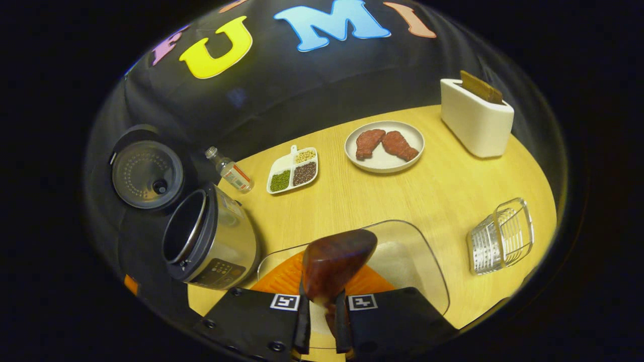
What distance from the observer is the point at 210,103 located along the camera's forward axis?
0.434 meters

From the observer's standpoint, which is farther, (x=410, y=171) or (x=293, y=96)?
(x=293, y=96)

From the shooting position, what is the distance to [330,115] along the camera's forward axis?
0.565m

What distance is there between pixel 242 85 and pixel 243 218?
51.9 centimetres

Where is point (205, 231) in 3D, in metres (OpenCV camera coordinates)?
(-0.185, 0.083, 0.192)

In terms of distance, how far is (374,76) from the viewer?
43.8 centimetres

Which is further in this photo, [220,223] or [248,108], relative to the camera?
[248,108]

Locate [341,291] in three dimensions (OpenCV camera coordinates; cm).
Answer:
(1.1, 7.1, 7.4)

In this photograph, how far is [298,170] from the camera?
0.439m

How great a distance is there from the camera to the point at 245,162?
652 mm

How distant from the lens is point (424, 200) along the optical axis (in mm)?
259

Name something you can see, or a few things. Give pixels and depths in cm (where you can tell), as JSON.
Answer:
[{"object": "white toaster", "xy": [475, 118]}, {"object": "wooden table", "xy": [453, 186], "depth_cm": 24.6}, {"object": "cooker", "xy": [211, 241], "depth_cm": 18.7}, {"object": "small bottle", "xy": [229, 168], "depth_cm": 40.4}, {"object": "clear ribbed chopstick holder", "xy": [500, 236]}, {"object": "clear container", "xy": [417, 256]}]

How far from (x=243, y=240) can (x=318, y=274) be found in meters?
0.247

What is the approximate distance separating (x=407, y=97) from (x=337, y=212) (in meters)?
0.589

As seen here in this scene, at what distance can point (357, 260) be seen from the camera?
0.063 meters

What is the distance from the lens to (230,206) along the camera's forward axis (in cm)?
27.8

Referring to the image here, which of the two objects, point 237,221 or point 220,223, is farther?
point 237,221

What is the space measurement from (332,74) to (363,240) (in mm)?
592
